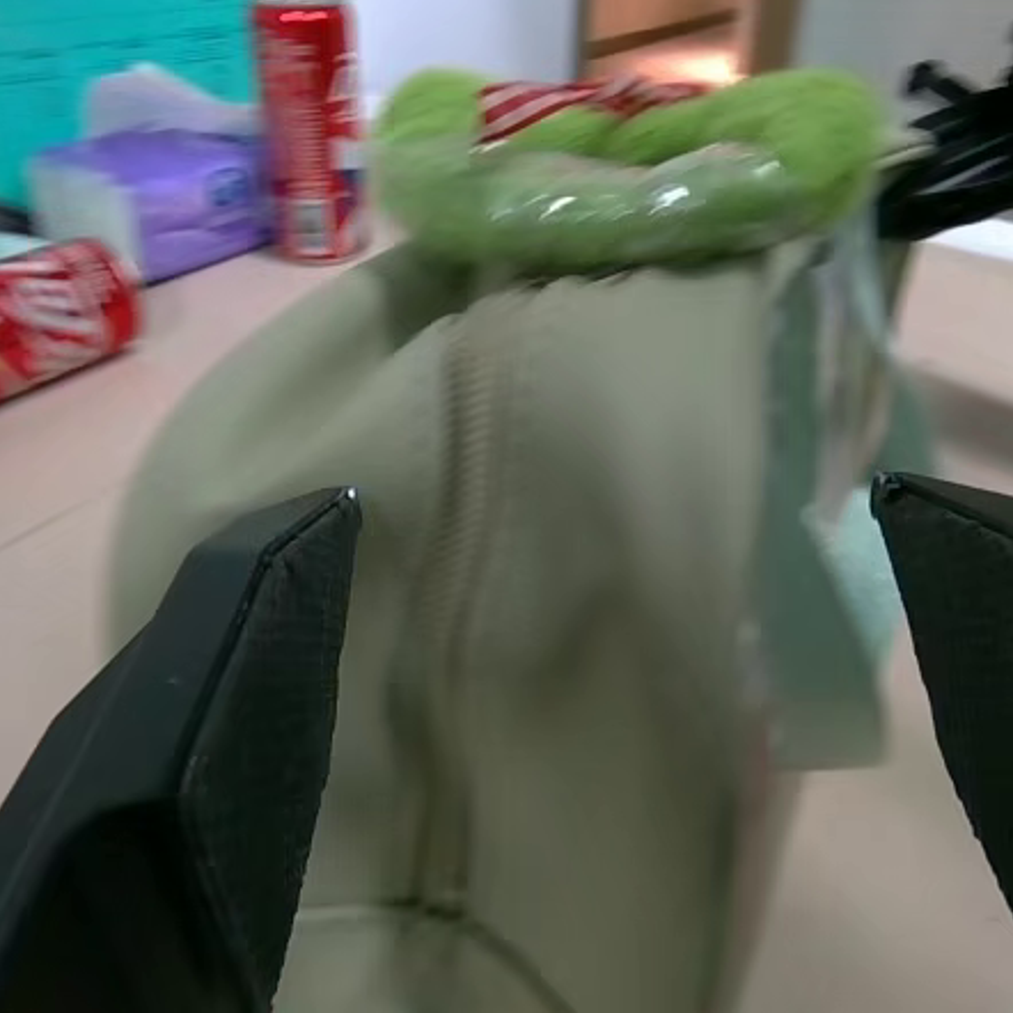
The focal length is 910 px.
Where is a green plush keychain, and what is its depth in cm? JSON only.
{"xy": [748, 166], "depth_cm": 12.4}
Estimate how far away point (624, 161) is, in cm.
14.9
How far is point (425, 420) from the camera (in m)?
0.112
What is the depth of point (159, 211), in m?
0.468
